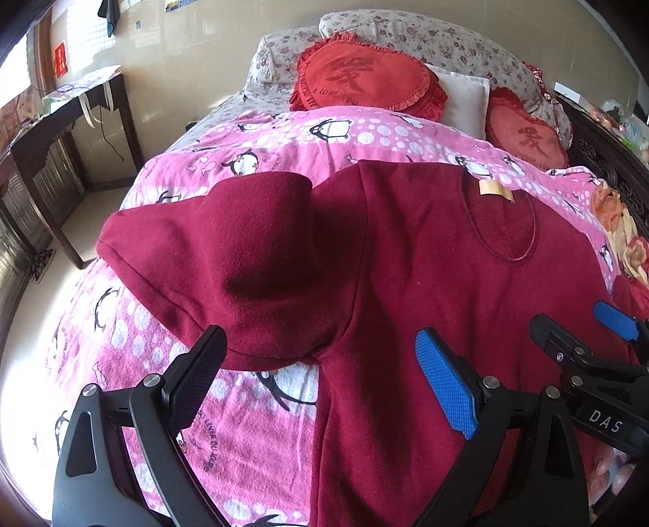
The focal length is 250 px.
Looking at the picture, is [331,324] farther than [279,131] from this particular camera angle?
No

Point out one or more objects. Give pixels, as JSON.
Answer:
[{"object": "dark desk", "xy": [61, 134]}]

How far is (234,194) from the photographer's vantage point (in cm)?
16.2

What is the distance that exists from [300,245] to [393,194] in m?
0.105

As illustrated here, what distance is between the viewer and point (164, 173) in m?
0.264

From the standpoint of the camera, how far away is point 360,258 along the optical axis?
0.653ft

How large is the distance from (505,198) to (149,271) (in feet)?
1.201

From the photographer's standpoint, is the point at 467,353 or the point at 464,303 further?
the point at 464,303

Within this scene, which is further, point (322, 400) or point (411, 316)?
point (411, 316)

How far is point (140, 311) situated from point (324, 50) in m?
0.801

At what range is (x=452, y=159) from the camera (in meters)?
0.269

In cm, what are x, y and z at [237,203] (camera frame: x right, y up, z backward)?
(-5.6, 4.2, -15.9)

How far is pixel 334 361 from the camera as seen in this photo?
0.491 feet

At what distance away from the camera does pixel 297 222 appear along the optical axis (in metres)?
0.161

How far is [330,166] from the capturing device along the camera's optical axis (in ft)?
0.804

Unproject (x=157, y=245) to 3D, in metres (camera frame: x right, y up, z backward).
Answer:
(-0.158, 0.019, -0.203)

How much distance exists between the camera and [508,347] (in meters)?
0.166

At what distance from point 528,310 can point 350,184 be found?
0.211m
